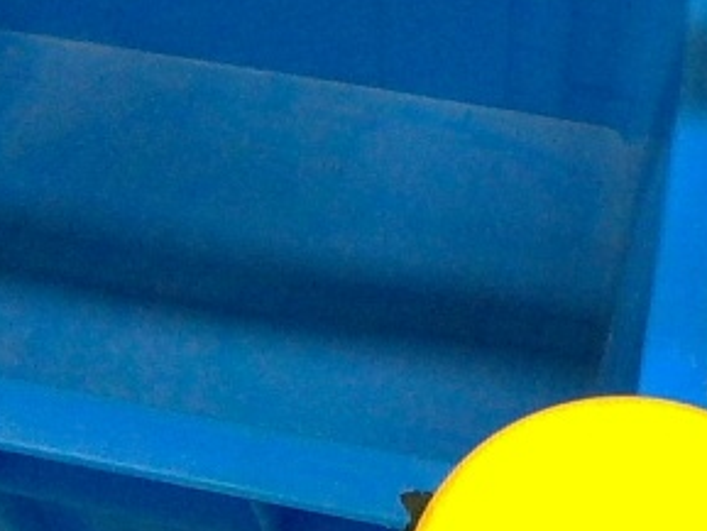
The estimated depth of the surface at x=351, y=162 from the camera is 47.4 centimeters.
The direct distance between the surface at x=299, y=297 and the surface at x=534, y=314 works out to 10.0 centimeters.
The surface at x=270, y=140 sits 48.8 centimeters from the camera.
